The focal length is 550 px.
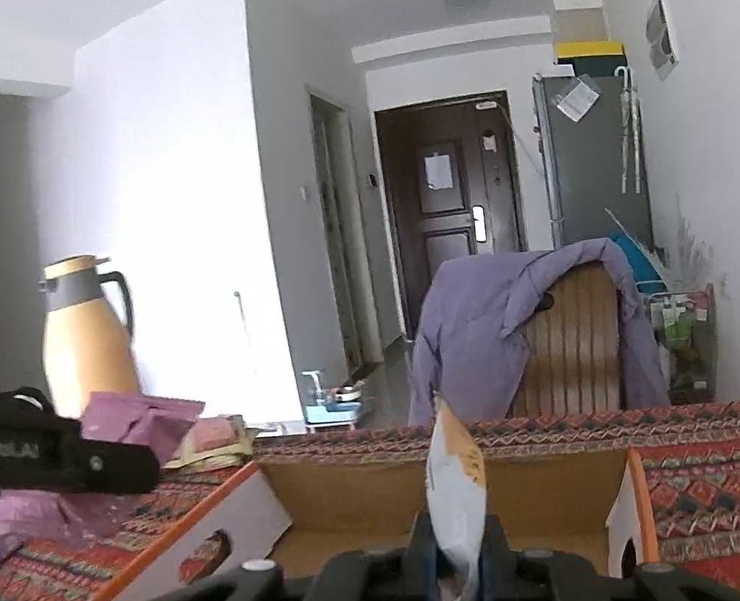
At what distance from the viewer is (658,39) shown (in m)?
1.918

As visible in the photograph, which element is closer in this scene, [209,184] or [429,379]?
[429,379]

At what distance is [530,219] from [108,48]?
140.89 inches

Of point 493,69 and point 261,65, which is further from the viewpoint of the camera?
point 493,69

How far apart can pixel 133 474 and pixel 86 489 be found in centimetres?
2.3

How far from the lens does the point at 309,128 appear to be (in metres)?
3.547

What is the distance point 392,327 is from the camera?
4802 millimetres

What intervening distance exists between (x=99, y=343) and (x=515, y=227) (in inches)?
169.81

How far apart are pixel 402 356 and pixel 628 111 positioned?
2.554 meters

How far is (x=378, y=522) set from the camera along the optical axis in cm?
44.5

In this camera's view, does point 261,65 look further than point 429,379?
Yes

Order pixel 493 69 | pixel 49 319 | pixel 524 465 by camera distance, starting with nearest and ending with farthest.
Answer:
pixel 524 465, pixel 49 319, pixel 493 69

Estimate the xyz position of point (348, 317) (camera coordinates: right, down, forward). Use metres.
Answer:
(-0.151, 0.120, 3.956)

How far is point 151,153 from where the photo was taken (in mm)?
3011

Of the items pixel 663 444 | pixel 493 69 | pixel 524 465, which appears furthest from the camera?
pixel 493 69

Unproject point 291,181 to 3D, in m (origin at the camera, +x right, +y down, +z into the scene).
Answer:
(-0.476, -0.714, 3.238)

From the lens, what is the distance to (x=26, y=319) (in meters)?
3.503

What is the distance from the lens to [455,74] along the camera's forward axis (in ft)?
14.947

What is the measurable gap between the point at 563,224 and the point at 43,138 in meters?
3.443

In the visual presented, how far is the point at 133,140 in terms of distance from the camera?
3.036 metres

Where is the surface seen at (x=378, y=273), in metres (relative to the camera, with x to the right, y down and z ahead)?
(0.068, -0.230, 4.638)

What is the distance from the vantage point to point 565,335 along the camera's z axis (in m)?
1.147

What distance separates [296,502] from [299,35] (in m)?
3.618
